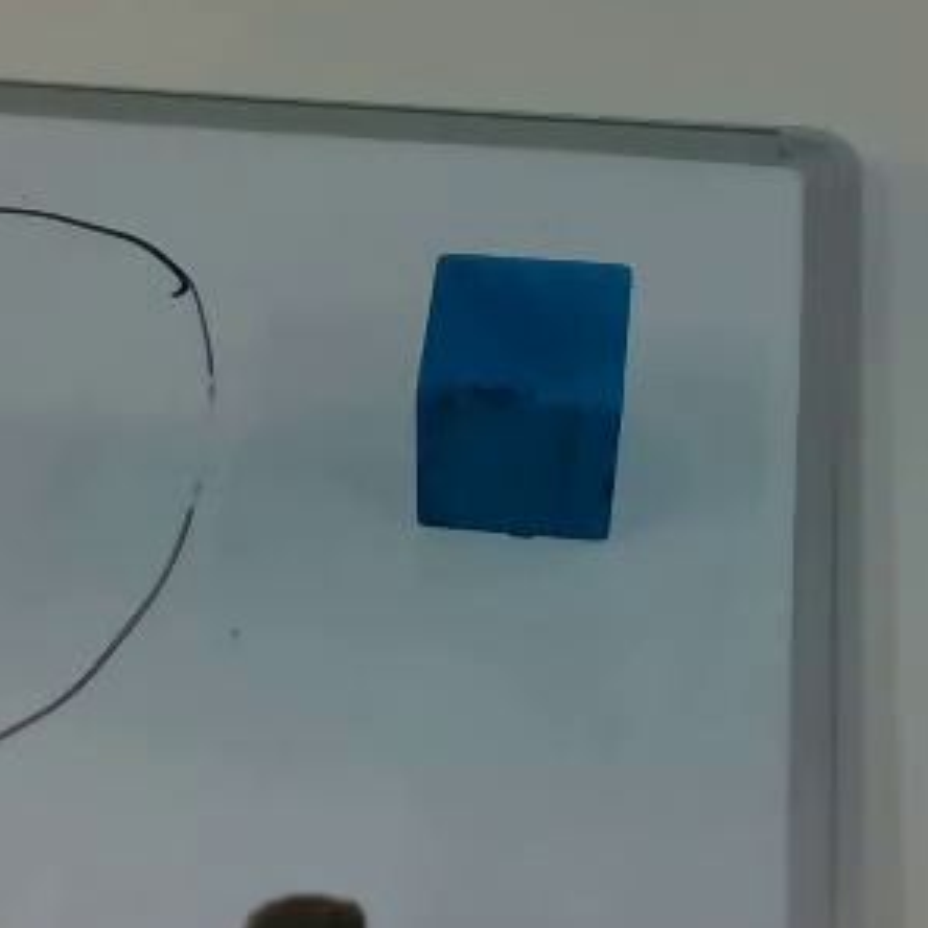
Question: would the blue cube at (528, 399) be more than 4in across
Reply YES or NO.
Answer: NO.

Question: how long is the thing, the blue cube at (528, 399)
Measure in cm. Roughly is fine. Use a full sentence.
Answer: Judging from the image, the blue cube at (528, 399) is about 7cm long.

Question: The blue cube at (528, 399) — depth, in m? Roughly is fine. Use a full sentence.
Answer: From where the picture was taken, the blue cube at (528, 399) is about 0.44m away.

